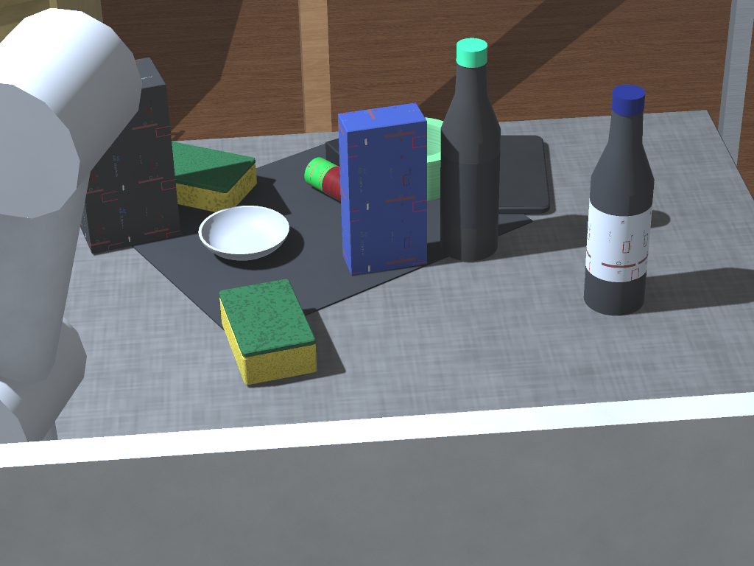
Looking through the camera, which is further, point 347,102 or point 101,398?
point 347,102

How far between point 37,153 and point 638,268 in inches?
27.45

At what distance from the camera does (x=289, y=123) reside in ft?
12.34

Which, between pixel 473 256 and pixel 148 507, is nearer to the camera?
pixel 148 507

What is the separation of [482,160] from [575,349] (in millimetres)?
213

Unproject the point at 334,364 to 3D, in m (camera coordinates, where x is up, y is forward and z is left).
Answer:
(-0.077, 1.613, 0.040)

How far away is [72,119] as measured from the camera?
3.724 ft

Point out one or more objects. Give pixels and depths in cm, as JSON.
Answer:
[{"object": "bowl", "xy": [244, 232], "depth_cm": 179.7}]

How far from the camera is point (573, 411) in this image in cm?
93.6

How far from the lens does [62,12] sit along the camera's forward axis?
120.9 centimetres

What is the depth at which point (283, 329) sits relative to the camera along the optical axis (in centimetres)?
159.0

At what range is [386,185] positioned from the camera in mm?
1683

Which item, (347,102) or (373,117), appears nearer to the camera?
(373,117)

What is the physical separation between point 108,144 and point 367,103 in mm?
2657

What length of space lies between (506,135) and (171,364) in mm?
554

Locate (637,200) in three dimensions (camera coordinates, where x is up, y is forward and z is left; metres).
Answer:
(0.077, 1.598, -0.245)

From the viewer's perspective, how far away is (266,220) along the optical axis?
180.0 cm

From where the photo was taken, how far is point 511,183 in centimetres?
186.3
